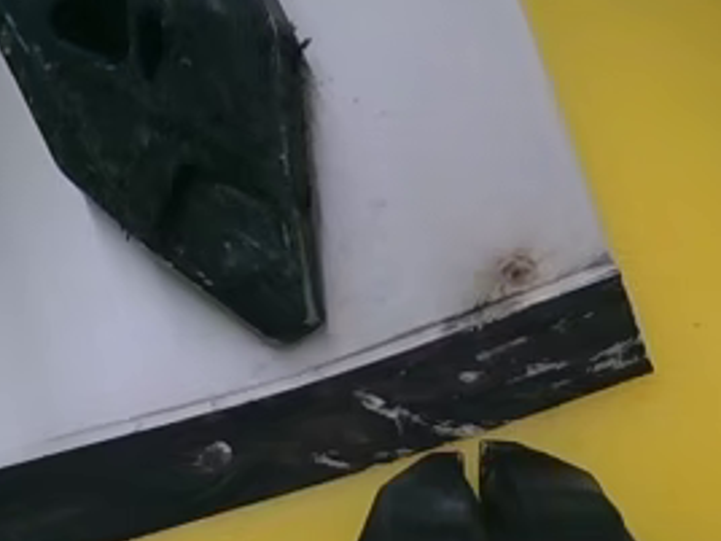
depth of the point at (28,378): 0.107 meters
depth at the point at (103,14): 0.106 meters
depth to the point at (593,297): 0.105 meters
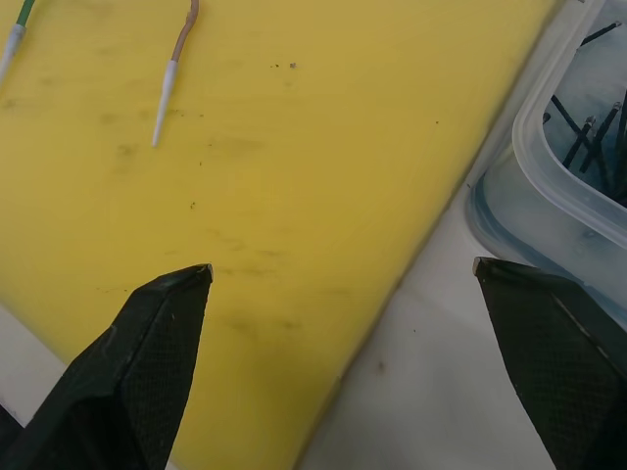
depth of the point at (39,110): 0.163 meters
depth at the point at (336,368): 0.130 meters
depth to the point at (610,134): 0.187 meters
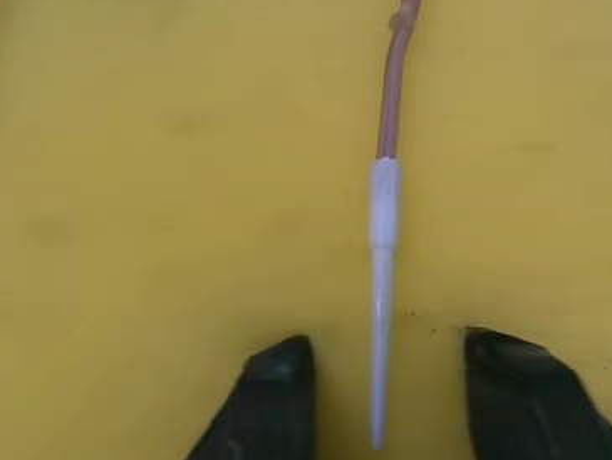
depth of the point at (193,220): 0.105 meters
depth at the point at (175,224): 0.105 meters
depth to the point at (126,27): 0.120 meters
